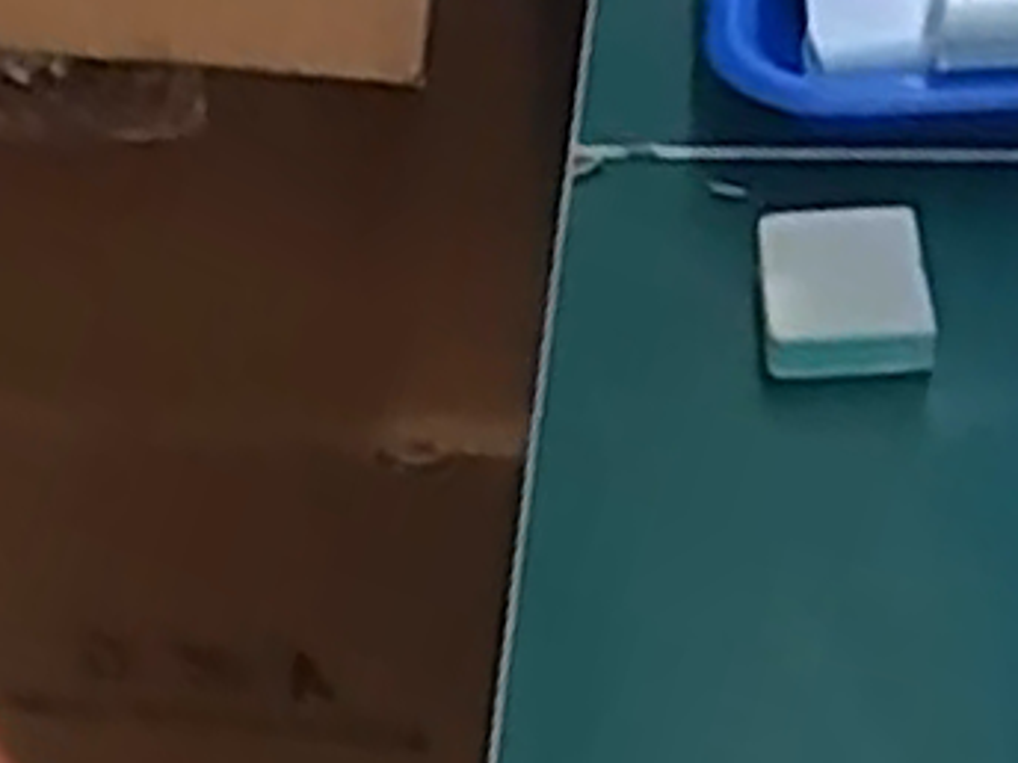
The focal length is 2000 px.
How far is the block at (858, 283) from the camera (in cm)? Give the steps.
Edges: (758, 293), (930, 293)
Real size ≈ 4.0 cm
Size in pixels = 930 − 758 = 172 px
Depth = focal length × real size ÷ size in pixels = 2000 × 4.0 ÷ 172 = 46.5 cm
